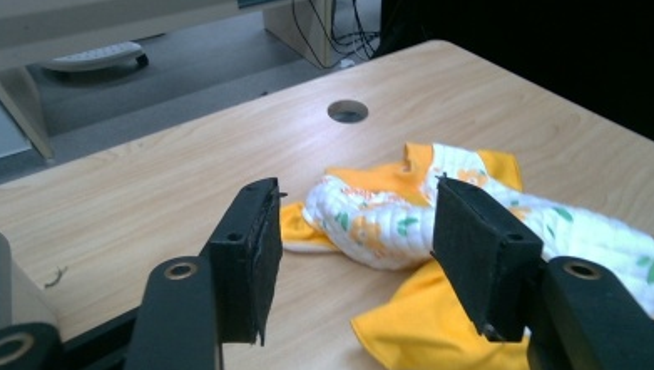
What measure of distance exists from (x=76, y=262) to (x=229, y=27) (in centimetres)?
191.5

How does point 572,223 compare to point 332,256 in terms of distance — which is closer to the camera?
point 572,223

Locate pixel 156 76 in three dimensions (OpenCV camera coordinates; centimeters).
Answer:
(-75.7, -48.2, 159.2)

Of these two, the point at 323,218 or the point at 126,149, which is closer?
the point at 323,218

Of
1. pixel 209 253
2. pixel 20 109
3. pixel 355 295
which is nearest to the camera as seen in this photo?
pixel 209 253

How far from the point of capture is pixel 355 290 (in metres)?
0.275

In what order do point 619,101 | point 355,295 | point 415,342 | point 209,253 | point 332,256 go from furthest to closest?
point 619,101
point 332,256
point 355,295
point 415,342
point 209,253

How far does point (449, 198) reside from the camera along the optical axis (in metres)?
0.093

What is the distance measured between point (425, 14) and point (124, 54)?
4.150 ft

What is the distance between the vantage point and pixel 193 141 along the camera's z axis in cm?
39.6

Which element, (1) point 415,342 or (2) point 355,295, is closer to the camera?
(1) point 415,342

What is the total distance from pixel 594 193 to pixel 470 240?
1.149ft

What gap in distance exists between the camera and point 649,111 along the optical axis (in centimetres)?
81.2

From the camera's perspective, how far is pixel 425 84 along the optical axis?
0.485 metres

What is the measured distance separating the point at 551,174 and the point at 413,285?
8.99 inches

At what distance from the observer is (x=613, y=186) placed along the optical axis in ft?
1.171

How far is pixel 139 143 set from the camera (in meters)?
0.391

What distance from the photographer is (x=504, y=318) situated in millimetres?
75

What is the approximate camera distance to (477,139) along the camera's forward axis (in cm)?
40.5

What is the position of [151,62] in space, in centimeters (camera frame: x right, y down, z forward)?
(-82.1, -57.0, 167.6)

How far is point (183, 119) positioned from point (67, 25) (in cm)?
44.9

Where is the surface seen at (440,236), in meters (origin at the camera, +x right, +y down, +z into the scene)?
(0.031, 0.014, 0.098)
